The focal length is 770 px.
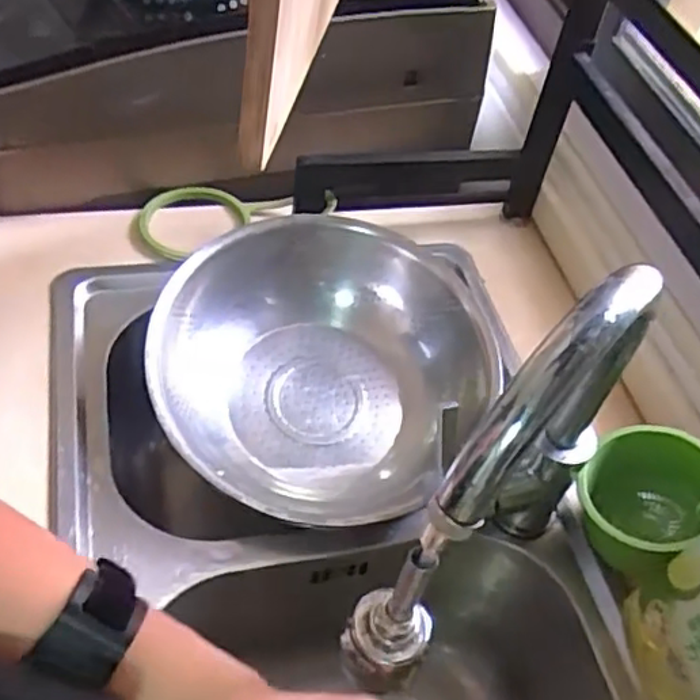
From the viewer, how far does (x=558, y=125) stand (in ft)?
2.580

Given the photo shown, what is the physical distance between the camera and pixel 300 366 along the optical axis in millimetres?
738

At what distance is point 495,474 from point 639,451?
309mm

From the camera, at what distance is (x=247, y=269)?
28.07 inches

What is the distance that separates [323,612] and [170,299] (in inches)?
11.43

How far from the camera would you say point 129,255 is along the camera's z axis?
0.761 meters

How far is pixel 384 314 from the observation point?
2.383 feet

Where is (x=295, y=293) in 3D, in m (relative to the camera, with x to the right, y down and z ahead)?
(-0.053, -0.054, 0.738)

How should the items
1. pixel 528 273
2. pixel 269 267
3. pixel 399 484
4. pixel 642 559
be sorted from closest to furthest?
pixel 642 559
pixel 399 484
pixel 269 267
pixel 528 273

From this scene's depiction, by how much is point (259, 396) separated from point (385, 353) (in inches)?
4.97

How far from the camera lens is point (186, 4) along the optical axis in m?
0.777

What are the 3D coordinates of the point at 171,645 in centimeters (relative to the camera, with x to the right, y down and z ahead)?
(-8.7, 14.4, 37.5)

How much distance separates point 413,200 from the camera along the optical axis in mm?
820

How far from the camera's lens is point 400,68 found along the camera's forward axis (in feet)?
2.703

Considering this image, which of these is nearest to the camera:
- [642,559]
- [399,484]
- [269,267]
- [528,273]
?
[642,559]

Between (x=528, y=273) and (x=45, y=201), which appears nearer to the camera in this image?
(x=45, y=201)

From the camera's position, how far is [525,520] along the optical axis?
24.27 inches

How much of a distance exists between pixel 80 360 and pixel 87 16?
1.192 feet

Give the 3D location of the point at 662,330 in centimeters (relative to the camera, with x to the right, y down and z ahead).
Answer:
(29.0, -1.8, 71.5)

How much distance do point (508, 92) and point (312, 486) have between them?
586 millimetres

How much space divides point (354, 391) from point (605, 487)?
24.2cm

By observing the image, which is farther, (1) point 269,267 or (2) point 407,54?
(2) point 407,54
